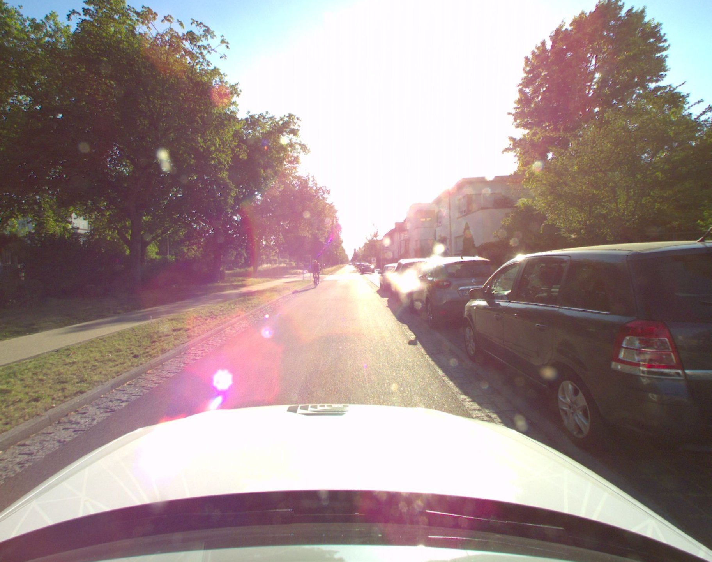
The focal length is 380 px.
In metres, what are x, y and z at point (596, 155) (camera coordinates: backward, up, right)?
(-10.21, 3.16, 5.98)

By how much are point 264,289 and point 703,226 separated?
16.9 meters

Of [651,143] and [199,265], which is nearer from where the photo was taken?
[651,143]

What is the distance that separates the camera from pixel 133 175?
44.8 feet

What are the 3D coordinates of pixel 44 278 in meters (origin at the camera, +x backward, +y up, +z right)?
(-12.55, 0.08, -11.41)

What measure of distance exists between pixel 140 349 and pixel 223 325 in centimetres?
261

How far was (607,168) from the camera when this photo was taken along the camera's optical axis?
33.0ft

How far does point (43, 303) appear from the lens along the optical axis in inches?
438

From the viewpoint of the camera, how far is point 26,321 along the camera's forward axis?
26.6ft

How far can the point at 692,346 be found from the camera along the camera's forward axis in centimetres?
265

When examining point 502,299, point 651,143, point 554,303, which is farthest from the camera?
point 651,143

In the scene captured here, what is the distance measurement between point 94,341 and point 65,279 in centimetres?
855

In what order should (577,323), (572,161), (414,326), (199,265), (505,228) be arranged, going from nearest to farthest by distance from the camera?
1. (577,323)
2. (414,326)
3. (572,161)
4. (505,228)
5. (199,265)

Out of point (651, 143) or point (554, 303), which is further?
point (651, 143)

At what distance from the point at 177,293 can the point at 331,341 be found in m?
11.8

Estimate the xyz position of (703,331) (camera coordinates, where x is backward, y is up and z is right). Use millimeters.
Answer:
(-2612, -294, 2104)

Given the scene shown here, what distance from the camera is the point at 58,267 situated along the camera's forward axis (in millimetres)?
12644

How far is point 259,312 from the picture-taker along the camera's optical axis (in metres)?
11.8

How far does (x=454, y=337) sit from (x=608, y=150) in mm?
6468

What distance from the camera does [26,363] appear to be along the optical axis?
511cm

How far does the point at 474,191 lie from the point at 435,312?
24.3 m

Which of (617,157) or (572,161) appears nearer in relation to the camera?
(617,157)

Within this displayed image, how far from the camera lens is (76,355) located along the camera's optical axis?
19.0ft
